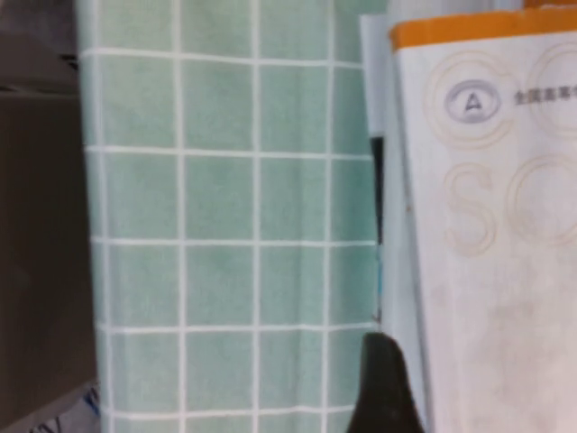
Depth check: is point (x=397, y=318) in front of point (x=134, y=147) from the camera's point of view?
Yes.

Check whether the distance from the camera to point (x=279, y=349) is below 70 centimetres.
Yes.

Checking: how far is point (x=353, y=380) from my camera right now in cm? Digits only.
32.7

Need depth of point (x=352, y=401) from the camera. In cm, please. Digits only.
32.9

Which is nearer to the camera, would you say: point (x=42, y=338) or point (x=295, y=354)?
point (x=295, y=354)

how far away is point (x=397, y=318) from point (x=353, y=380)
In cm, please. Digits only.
10.5

